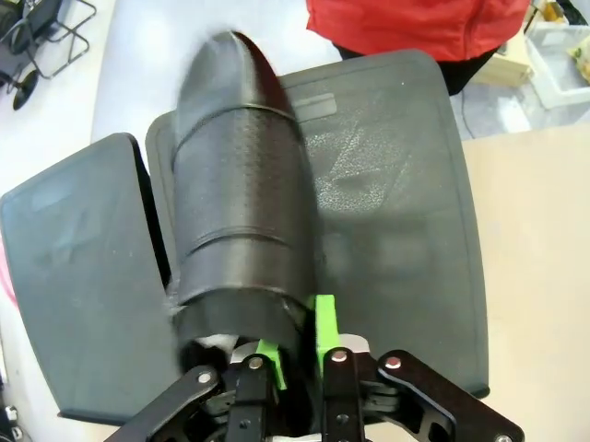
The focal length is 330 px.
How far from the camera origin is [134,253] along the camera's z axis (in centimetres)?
23.2

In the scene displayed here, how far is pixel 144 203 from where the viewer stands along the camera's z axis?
0.228 metres

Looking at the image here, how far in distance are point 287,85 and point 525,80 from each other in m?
1.378

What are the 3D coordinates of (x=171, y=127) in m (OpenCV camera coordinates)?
(-0.088, -0.070, 0.219)

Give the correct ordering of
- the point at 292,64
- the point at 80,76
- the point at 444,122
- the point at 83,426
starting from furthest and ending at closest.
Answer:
1. the point at 80,76
2. the point at 292,64
3. the point at 83,426
4. the point at 444,122

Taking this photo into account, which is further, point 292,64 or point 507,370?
point 292,64

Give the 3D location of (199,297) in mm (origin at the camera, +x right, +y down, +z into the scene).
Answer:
(-38, 28, 127)

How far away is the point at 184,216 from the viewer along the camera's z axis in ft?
0.504

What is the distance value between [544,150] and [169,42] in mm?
1835

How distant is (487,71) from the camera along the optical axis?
1073 millimetres

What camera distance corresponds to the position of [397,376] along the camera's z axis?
90mm

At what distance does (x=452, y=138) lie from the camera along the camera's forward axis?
194 millimetres

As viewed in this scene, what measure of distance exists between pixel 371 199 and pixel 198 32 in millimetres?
1734

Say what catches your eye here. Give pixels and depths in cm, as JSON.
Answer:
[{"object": "stand", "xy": [396, 184], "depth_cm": 20.2}]

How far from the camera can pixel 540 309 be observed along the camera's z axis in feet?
0.831

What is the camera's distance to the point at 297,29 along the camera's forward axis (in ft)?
4.491

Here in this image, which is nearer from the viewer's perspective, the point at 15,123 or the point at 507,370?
the point at 507,370

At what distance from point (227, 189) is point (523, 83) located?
4.833 feet
